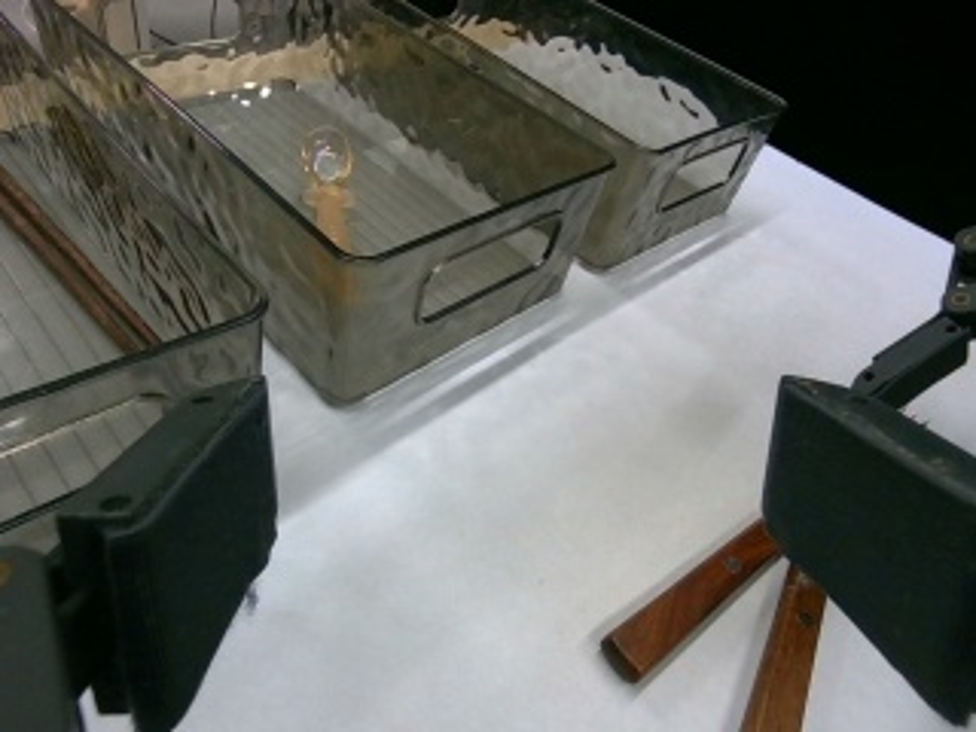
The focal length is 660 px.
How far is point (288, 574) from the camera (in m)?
0.216
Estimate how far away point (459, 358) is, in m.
0.301
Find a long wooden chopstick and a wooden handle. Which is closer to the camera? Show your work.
Long wooden chopstick: pixel (59, 251), depth ≈ 28.7 cm
Wooden handle: pixel (782, 684), depth ≈ 21.2 cm
Compare the depths: 21.2 < 28.7
Answer: wooden handle
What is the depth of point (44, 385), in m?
0.154
